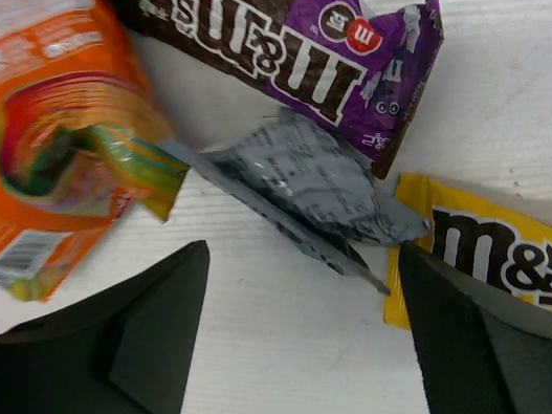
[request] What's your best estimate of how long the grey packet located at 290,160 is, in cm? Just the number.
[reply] 7.0
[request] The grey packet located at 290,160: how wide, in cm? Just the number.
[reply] 2.6
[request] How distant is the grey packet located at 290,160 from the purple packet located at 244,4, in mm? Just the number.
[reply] 52
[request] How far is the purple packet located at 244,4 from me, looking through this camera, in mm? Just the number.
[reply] 128
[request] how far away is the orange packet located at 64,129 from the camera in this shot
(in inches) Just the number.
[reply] 4.9
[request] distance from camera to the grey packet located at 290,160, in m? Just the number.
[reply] 0.141
